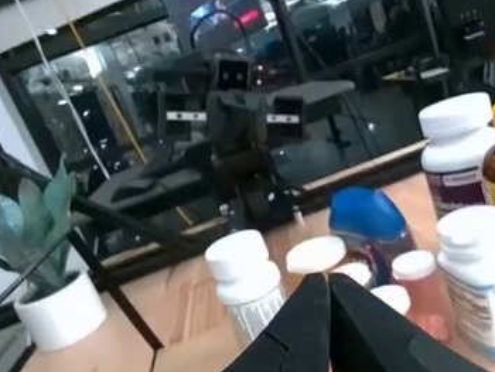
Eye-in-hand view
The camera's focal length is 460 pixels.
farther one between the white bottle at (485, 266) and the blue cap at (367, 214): blue cap
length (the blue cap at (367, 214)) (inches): 2.2
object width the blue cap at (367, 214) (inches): 1.3
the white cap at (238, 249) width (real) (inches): 1.7
